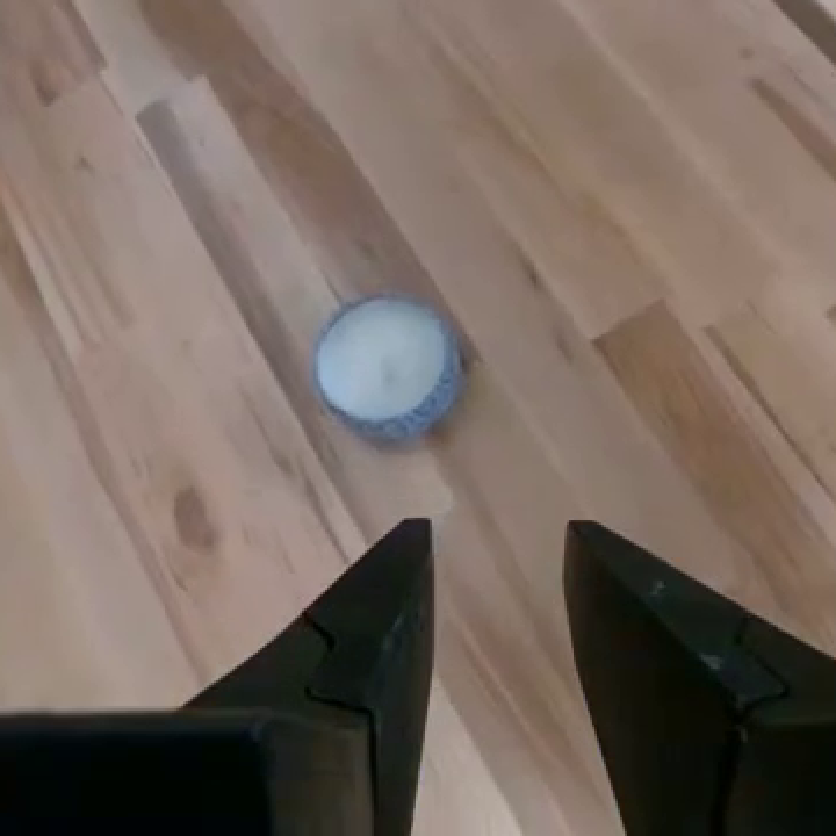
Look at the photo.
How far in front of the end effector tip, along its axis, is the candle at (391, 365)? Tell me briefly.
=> Around 214 mm to go.
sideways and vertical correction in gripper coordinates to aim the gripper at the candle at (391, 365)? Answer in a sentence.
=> Move 32 mm to the left and 36 mm down.
